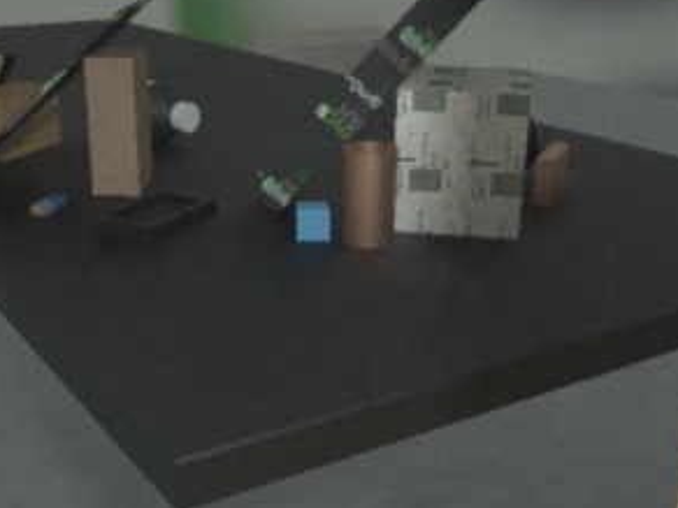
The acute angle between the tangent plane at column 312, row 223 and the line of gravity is 2°.
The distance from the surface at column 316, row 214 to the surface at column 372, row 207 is 1.7 inches.
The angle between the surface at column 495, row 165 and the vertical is 0°.
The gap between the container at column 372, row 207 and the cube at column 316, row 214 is 0.4 inches.
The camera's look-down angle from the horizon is 19°.
